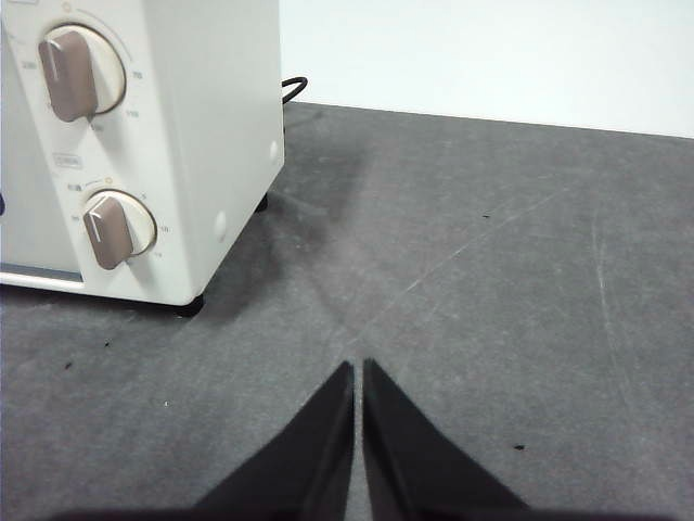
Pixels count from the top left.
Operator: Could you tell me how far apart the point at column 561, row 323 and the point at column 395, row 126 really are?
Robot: Approx. 15.0 inches.
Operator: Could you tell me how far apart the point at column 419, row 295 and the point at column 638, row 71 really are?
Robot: Approx. 18.6 inches.
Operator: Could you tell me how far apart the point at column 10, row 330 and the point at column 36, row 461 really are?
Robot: Approx. 4.0 inches.
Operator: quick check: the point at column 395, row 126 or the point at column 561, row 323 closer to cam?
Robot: The point at column 561, row 323.
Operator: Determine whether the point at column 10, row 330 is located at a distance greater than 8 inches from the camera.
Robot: Yes.
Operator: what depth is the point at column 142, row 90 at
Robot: Approx. 8.2 inches.
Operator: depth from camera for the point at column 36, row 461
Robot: Approx. 8.7 inches.
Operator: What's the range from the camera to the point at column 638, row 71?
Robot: Approx. 23.5 inches.
